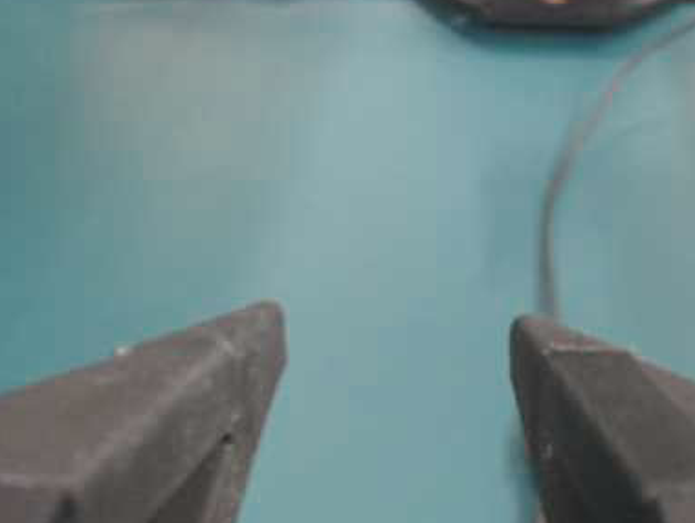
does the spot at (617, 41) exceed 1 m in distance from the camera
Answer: No
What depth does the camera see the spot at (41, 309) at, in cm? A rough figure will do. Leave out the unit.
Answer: 53
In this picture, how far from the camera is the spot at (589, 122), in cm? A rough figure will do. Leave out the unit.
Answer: 61
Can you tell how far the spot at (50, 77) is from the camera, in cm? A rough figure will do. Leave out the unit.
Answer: 67
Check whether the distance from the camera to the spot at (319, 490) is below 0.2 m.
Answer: No
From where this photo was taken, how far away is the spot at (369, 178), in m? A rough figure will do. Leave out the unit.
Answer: 0.59
